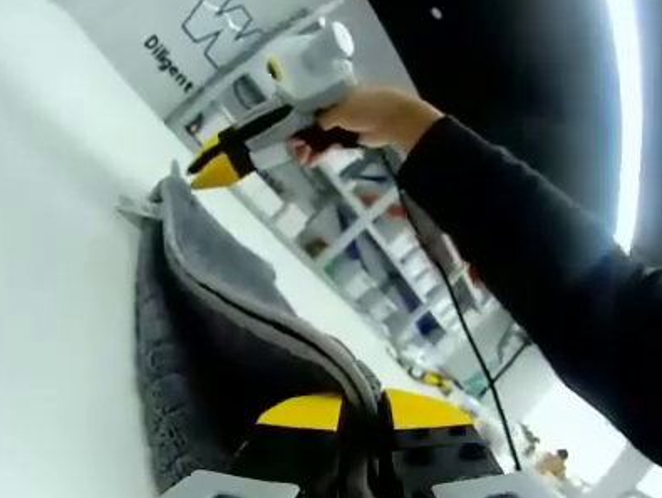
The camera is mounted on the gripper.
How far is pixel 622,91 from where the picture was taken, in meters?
approximately 1.27 meters

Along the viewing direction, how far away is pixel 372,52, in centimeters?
approximately 280 centimeters

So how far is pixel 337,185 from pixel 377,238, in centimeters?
approximately 68 centimeters

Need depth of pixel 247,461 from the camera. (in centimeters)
approximately 7 centimeters

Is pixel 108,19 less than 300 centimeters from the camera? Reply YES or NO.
YES

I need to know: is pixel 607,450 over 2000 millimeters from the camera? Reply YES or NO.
YES

